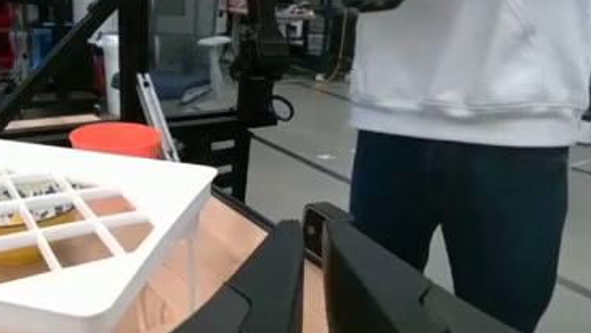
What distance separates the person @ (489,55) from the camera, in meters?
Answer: Estimated at 0.60 meters.
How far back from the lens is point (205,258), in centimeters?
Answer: Its depth is about 49 centimeters.
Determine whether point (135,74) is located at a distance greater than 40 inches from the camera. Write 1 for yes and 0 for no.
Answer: 0
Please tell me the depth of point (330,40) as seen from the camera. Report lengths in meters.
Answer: Looks like 5.08 meters.
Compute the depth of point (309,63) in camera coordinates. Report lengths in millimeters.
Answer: The depth is 5194 millimeters.
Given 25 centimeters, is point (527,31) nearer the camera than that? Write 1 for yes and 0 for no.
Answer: 0
